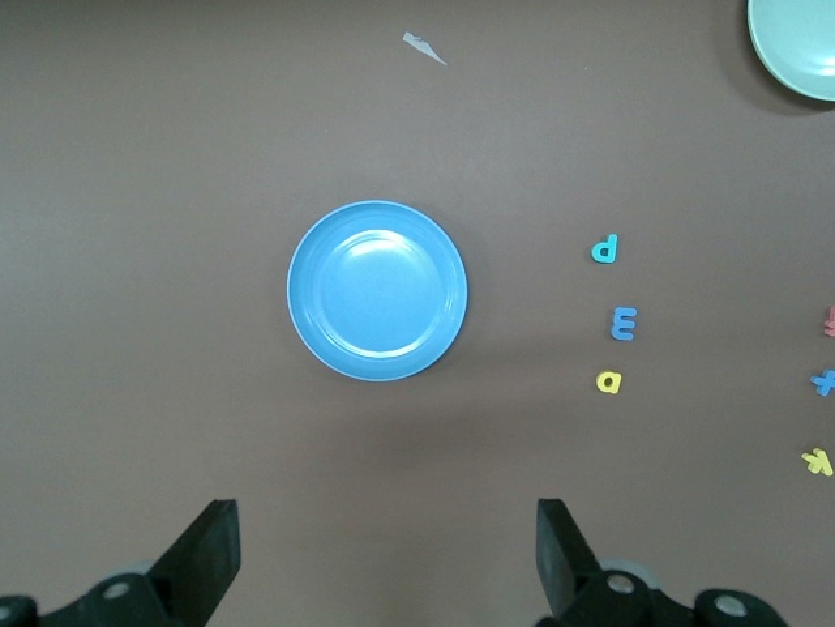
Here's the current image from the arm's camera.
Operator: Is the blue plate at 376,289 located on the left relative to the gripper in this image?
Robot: yes
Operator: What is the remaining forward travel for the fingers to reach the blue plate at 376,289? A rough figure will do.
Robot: around 41 cm
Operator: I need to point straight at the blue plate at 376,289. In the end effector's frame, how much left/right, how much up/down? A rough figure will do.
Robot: left: 4 cm, then up: 6 cm
